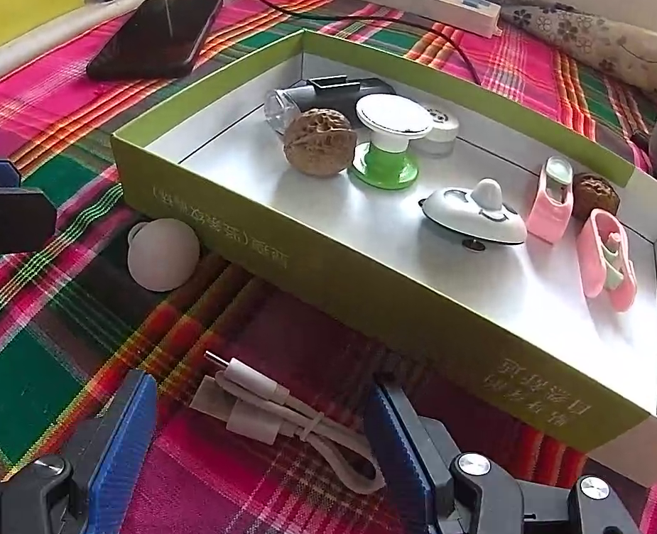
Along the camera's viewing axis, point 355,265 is 12.4 centimetres out.
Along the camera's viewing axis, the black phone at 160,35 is 27.5 centimetres out.
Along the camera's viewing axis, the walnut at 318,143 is 17.6 centimetres out.
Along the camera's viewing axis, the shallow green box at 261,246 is 13.9 centimetres out.
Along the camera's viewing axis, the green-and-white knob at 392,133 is 17.0 centimetres out.
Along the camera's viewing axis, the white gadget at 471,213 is 15.8 centimetres out.
